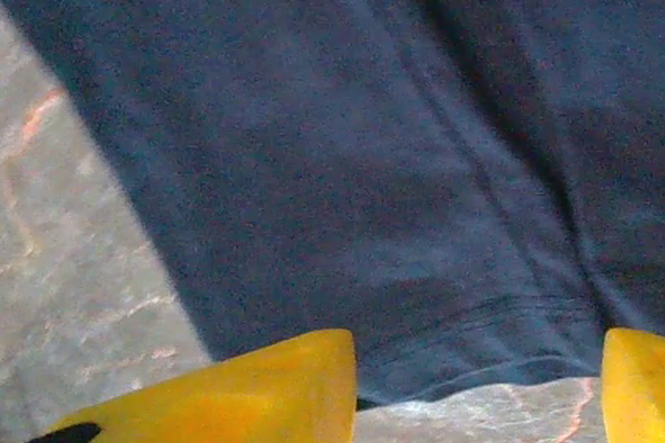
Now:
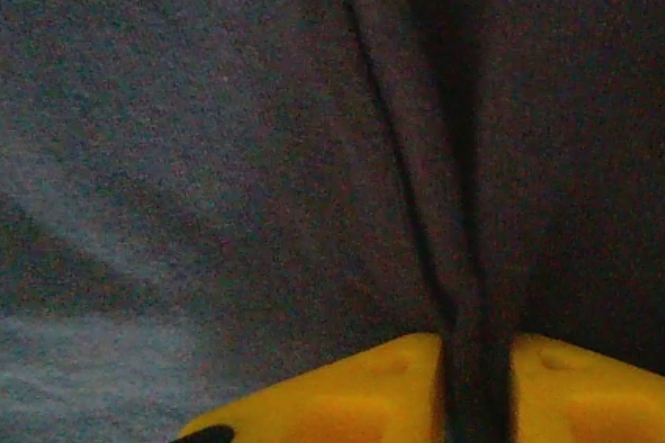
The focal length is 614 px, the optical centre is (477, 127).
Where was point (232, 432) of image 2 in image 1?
on the gripper
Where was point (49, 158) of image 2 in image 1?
out of view
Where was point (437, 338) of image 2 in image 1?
on the gripper
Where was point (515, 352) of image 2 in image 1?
on the gripper
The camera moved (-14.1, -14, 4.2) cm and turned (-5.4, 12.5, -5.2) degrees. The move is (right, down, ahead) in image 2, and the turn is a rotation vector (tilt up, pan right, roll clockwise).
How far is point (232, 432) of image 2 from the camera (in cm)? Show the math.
Same point in image 1: it moves with the camera, so can't triangulate
Depth by eye ≈ 6.2 cm
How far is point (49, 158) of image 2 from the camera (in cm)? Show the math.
Same point in image 1: out of view, so can't triangulate
Depth by eye ≈ 8.9 cm
